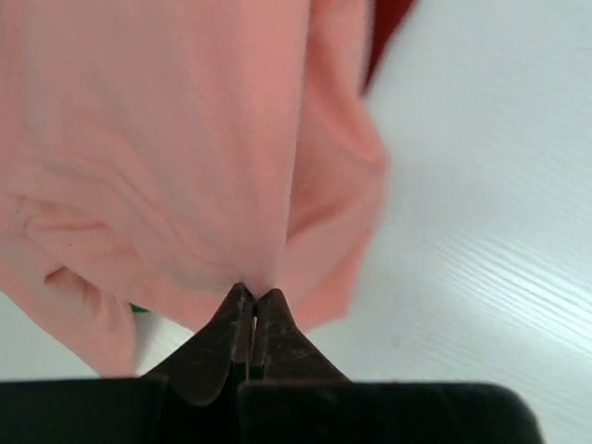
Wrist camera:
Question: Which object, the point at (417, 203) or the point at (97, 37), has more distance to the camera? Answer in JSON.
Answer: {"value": "point at (417, 203)"}

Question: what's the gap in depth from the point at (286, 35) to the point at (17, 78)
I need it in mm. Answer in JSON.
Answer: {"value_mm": 79}

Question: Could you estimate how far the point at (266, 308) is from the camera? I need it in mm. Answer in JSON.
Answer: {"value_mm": 117}

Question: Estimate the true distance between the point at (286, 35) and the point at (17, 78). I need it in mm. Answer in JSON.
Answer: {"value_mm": 174}

